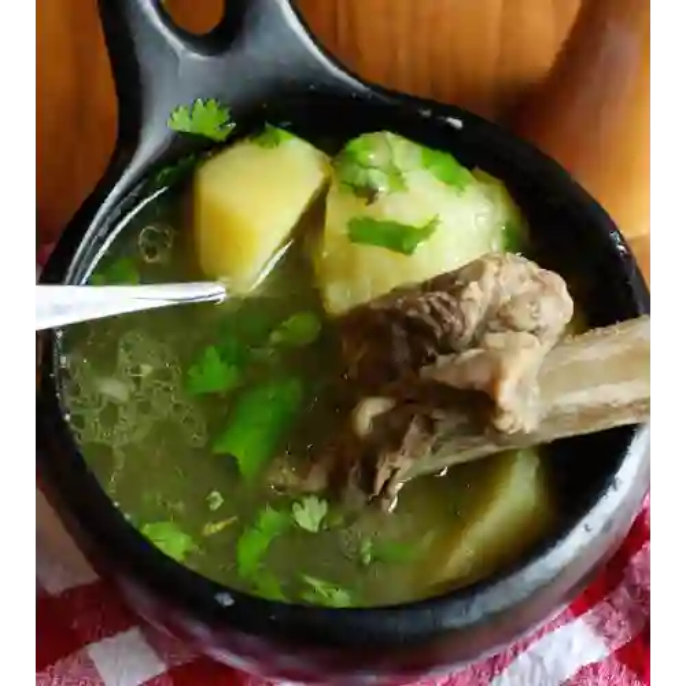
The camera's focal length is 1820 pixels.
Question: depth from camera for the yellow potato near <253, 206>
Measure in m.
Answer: Close to 0.500 m.

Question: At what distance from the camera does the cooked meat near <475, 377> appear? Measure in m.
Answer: Close to 0.426 m.

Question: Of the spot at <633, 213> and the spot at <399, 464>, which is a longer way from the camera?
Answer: That would be the spot at <633, 213>.

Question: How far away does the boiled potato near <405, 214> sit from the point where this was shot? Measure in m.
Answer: The boiled potato near <405, 214> sits about 0.491 m away.

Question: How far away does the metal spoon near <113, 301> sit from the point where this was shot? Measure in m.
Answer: The depth is 0.474 m.

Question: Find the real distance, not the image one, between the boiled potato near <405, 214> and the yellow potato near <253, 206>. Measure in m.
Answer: My estimate is 0.042 m.

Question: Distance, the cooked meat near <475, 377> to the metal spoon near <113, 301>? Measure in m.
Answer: They're about 0.105 m apart.

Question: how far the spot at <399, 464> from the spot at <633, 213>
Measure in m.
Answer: Somewhere around 0.159 m.

